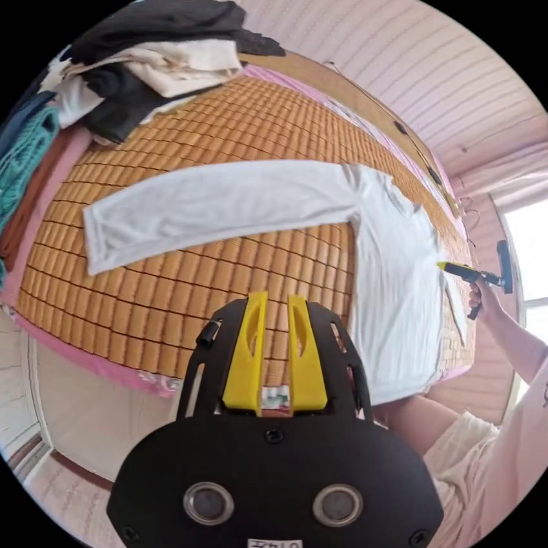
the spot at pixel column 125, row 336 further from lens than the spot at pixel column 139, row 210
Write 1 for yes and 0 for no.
0

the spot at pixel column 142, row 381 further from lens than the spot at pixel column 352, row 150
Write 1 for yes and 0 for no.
0

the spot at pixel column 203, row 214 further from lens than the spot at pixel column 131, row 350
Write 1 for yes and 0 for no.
1

